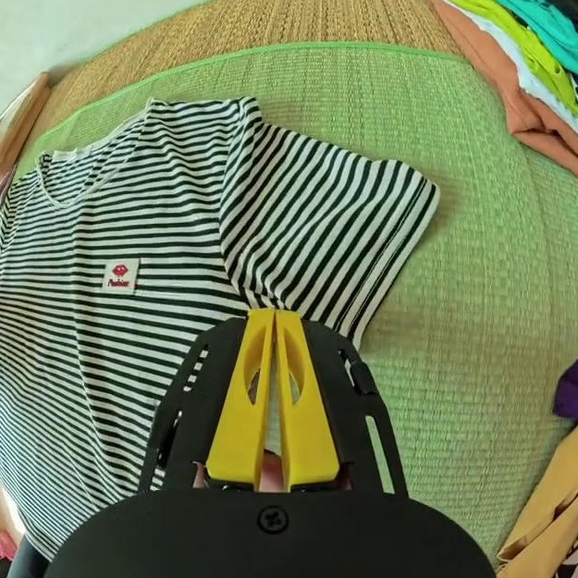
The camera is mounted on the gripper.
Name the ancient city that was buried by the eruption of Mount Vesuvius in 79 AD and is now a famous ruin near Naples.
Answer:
Pompeii
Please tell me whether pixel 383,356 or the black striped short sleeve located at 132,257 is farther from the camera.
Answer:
The black striped short sleeve located at 132,257 is the farther one.
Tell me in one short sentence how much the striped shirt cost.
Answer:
I can't tell what the shirt cost from the photo.
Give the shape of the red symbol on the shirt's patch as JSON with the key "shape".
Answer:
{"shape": "lips"}
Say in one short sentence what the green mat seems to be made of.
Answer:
It seems to be made of woven straw or reed.
